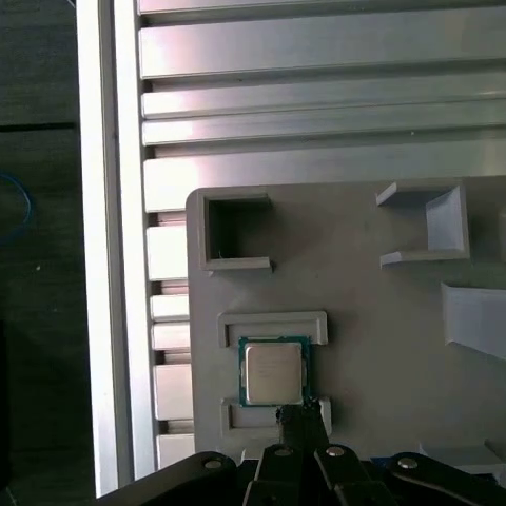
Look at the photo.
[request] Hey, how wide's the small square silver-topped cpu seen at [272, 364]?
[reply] I'd estimate 0.030 metres.
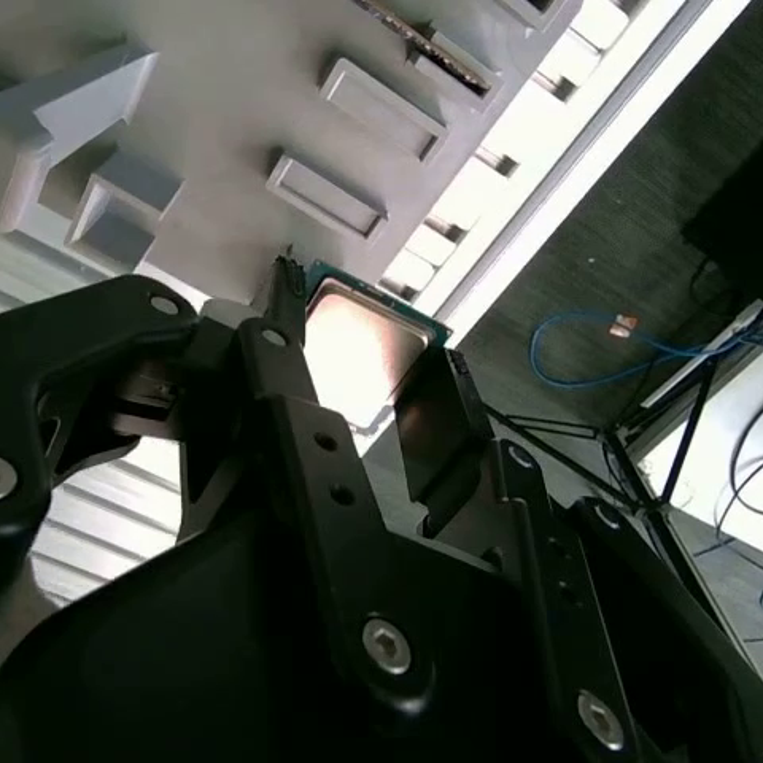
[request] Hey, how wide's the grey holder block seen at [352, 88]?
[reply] I'd estimate 0.019 metres.
